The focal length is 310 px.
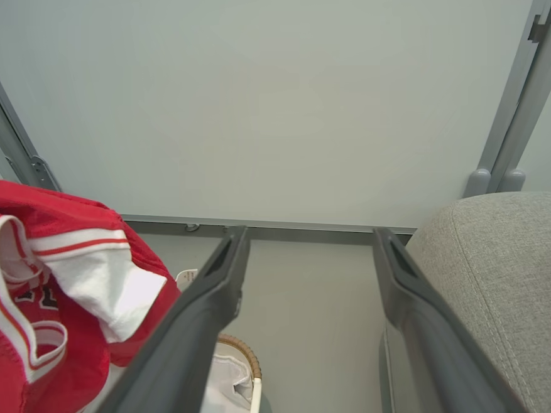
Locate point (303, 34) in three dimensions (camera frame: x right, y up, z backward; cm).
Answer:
(4.5, 27.6, -49.1)

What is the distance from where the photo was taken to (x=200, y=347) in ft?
0.238

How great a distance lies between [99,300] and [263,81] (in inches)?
17.75

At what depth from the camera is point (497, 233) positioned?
278mm

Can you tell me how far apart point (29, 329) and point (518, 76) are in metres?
0.673

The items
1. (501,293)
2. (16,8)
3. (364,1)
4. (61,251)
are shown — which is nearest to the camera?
(61,251)

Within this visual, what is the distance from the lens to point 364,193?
642mm

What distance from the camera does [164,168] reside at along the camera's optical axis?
69.1cm

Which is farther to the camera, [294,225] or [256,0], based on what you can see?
[294,225]

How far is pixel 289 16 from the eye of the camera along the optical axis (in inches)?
18.88

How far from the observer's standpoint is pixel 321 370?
51.5 cm

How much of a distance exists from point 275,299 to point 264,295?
2.7 cm

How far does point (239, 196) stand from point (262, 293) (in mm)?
220

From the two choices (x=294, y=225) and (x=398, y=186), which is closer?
(x=398, y=186)

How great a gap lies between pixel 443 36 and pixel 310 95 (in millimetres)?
228

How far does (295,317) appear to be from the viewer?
1.970 ft

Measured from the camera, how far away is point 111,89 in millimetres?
603

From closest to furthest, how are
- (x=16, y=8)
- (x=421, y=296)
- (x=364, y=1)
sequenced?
(x=421, y=296) → (x=364, y=1) → (x=16, y=8)

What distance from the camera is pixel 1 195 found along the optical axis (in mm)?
183

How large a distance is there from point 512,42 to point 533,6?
5.2cm

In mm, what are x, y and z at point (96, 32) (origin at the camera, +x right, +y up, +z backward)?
(-307, 300, -543)

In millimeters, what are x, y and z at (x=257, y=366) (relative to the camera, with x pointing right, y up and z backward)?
(-22, -201, -382)

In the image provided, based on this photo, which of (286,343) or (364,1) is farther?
(286,343)
